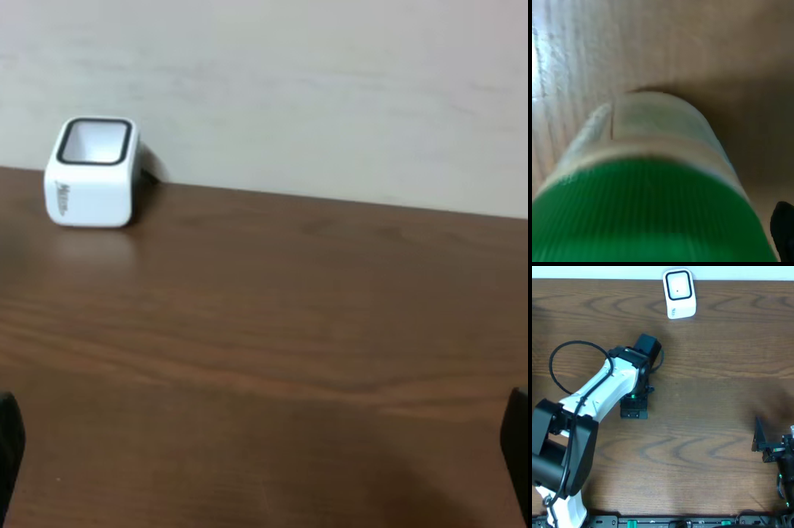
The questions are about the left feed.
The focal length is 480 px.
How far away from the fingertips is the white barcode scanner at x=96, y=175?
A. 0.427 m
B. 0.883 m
A
